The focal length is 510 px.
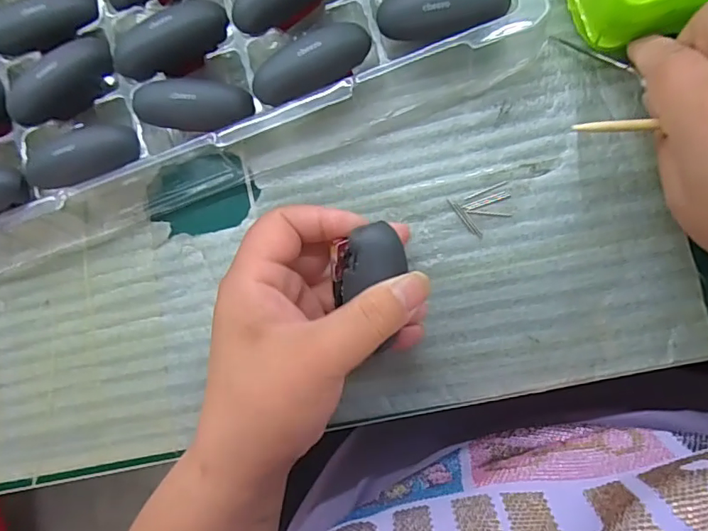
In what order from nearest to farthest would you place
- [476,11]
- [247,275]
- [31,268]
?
[247,275] < [476,11] < [31,268]

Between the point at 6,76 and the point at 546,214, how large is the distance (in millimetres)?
324

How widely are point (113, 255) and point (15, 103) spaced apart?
99 mm

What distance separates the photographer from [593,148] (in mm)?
275

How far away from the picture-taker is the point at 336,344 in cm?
20.9

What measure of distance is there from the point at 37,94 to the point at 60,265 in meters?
0.10

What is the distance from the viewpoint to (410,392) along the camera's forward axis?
286mm

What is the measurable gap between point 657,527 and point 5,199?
351 millimetres

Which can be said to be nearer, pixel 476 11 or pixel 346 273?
pixel 346 273

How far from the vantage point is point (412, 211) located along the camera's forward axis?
0.954ft

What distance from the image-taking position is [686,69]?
21.6cm

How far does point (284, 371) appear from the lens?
204 mm

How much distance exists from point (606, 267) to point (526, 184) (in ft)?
0.20

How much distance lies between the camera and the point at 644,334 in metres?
0.27

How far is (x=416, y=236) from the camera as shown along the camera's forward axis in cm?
29.1

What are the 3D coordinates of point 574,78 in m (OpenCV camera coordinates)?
(0.121, -0.102, 0.278)

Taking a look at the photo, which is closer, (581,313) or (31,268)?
(581,313)

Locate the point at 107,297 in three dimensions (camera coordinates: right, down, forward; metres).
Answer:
(-0.152, 0.020, 0.315)

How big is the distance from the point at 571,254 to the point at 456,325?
0.07 m

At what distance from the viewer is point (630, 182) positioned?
0.896 feet

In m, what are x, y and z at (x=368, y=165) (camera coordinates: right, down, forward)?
(0.008, -0.058, 0.295)

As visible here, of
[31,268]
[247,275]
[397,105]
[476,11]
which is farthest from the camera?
[31,268]

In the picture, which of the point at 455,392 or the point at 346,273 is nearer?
the point at 346,273
